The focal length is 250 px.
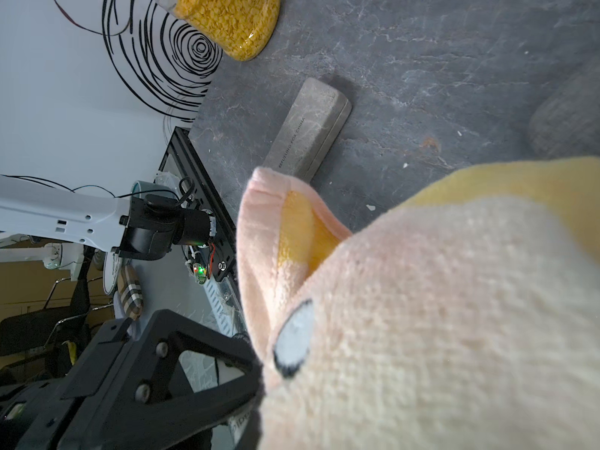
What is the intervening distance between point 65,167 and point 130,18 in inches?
13.42

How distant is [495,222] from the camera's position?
52 millimetres

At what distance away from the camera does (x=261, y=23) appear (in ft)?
1.333

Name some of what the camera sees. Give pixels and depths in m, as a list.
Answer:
- metal case (307, 129): 0.313 m

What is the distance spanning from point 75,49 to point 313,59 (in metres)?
0.456

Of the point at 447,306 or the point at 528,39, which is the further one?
the point at 528,39

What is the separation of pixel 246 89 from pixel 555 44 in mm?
413

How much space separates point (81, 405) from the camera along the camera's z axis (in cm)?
11.2

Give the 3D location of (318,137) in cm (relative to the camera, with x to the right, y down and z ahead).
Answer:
(2.3, -10.0, 30.7)

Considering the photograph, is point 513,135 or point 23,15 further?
point 23,15

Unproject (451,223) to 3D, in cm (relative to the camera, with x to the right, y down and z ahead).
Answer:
(3.4, 0.0, 5.6)

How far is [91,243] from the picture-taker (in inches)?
13.76

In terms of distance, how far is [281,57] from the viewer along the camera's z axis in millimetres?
412

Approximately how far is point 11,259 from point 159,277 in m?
0.859

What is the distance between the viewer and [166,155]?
66.4cm

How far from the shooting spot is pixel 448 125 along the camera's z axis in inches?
9.57

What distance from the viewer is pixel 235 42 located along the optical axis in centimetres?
42.1

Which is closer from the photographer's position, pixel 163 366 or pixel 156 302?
pixel 163 366
